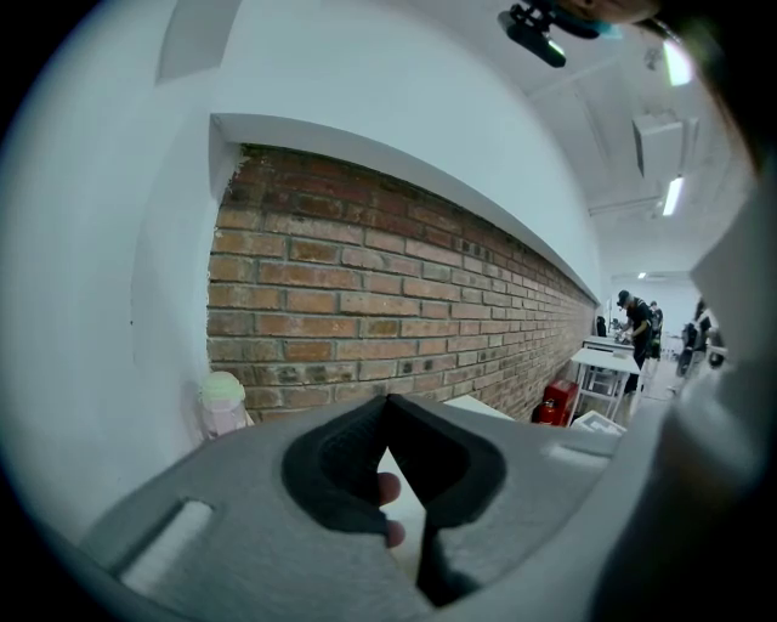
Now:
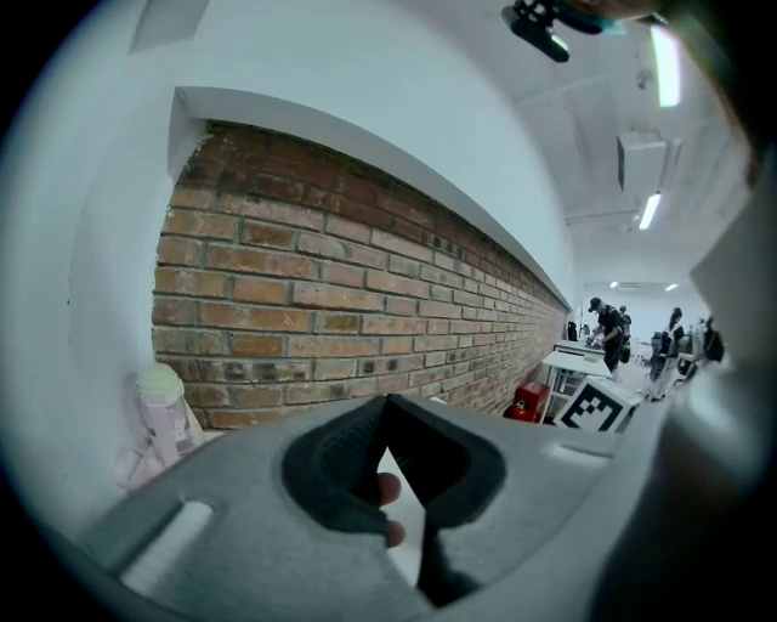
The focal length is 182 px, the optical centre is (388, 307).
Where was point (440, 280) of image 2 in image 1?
[469, 282]
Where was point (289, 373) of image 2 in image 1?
[337, 374]
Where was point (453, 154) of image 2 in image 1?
[477, 163]
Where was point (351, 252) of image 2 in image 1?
[389, 262]
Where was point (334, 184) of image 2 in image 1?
[369, 199]
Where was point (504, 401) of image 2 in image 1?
[533, 399]
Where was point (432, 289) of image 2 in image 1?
[463, 292]
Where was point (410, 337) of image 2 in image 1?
[444, 338]
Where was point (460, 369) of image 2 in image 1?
[491, 368]
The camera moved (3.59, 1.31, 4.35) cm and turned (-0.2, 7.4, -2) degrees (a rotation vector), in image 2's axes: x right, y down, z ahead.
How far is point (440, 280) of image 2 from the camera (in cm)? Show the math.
In image 1: (469, 282)
Lens distortion: small
With the camera's turn undone = (469, 282) rotated by (0.2, -7.4, 2) degrees = (443, 285)
Disparity in y = 285 - 280 = 5 px, too small to triangulate
Depth ~ 62.4 cm
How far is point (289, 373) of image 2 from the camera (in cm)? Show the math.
In image 1: (337, 374)
Lens distortion: too large to triangulate
Depth ~ 37.2 cm
